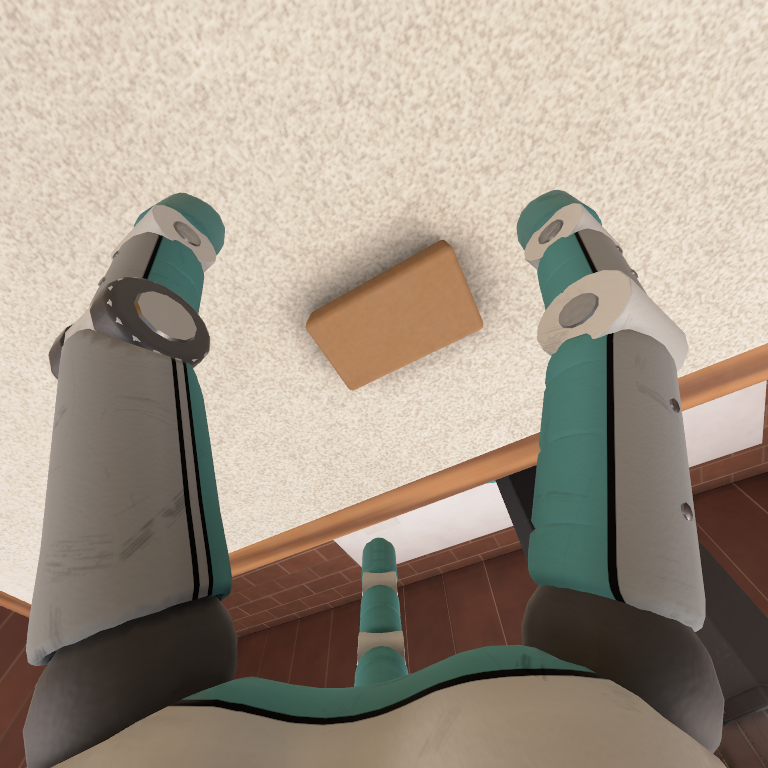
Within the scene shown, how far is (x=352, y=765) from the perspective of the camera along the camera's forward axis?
30 mm

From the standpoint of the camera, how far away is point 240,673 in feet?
6.604

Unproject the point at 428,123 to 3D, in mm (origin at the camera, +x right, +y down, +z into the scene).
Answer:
(33, -192, 250)

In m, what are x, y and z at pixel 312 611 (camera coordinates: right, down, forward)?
(-0.436, 1.387, 2.069)

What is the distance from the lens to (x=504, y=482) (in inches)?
37.42

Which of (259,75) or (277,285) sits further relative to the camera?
(277,285)

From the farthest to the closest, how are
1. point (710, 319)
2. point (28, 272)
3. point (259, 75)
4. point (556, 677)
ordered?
point (710, 319)
point (28, 272)
point (259, 75)
point (556, 677)

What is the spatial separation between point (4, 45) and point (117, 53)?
0.235 feet

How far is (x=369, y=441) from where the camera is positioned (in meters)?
0.409

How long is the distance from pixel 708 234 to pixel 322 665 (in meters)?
2.317

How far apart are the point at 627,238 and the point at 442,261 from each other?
170 millimetres

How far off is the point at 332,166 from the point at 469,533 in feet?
5.774

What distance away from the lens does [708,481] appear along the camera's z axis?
1544mm

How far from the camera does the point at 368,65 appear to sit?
0.232 metres

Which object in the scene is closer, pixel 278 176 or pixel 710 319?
pixel 278 176

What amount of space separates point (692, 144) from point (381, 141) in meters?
0.239

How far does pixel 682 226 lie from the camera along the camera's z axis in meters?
0.291

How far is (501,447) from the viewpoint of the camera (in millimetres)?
424

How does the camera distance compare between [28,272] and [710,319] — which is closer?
[28,272]

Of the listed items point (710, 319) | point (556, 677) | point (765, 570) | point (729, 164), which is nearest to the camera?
point (556, 677)

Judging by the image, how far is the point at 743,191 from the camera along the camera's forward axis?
0.912 feet

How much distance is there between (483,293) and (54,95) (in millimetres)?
352

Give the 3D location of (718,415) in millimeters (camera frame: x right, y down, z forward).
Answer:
(1317, 124, 1336)
